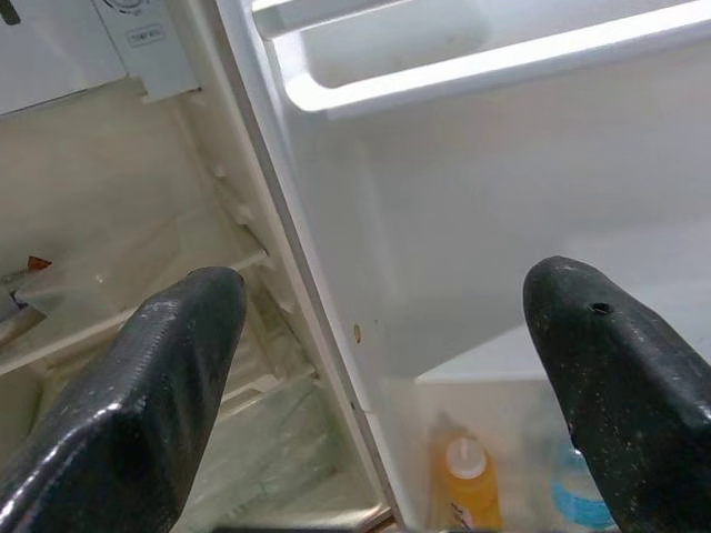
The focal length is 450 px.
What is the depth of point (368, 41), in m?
0.245
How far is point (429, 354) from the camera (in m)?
0.339
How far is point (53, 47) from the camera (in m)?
0.343
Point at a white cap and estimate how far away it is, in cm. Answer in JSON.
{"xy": [464, 452], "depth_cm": 42.5}
